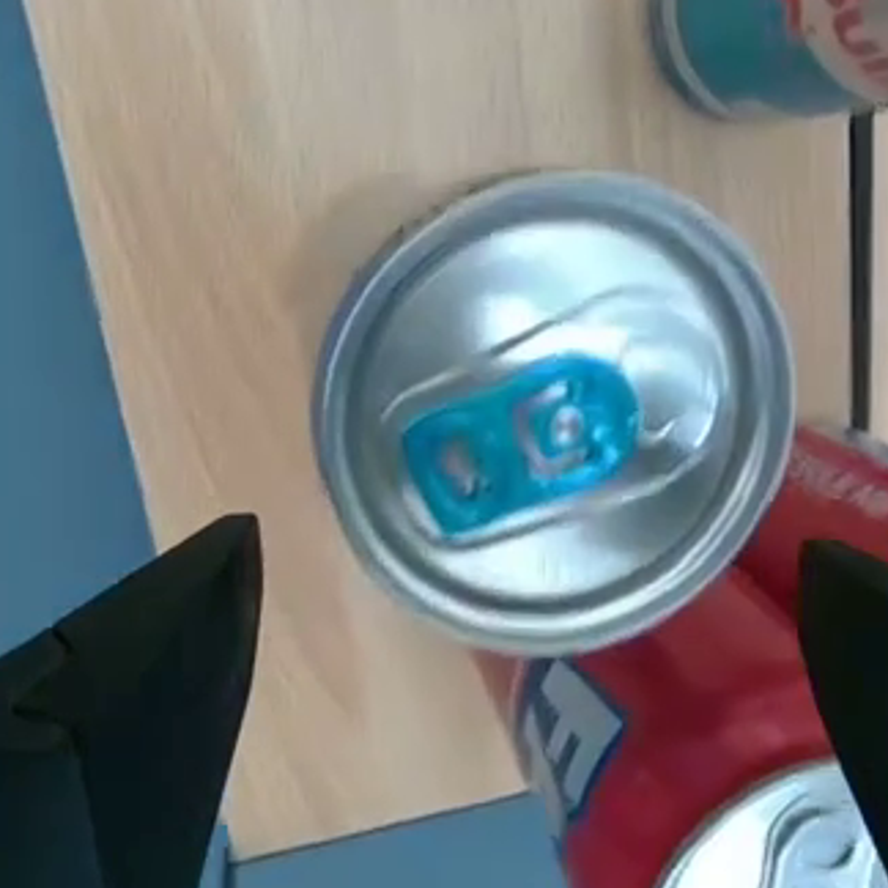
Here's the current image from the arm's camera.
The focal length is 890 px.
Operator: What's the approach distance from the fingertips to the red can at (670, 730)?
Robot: about 1.9 cm
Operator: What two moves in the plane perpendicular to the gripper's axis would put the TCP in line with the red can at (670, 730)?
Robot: right by 2.3 cm and down by 4.0 cm
